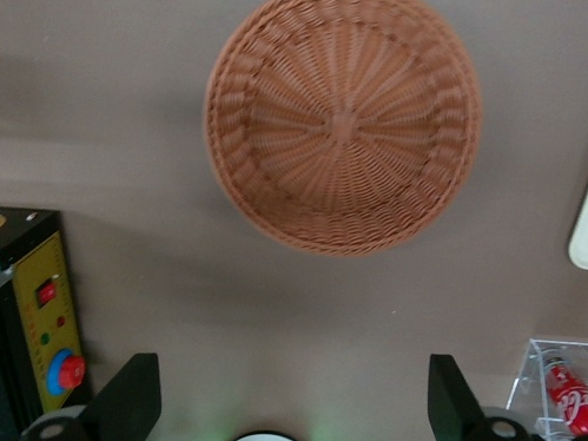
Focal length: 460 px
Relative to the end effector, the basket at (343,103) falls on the right.
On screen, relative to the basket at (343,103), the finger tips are lower.
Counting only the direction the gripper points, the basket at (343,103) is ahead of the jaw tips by 376 mm.
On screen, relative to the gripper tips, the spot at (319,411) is lower.
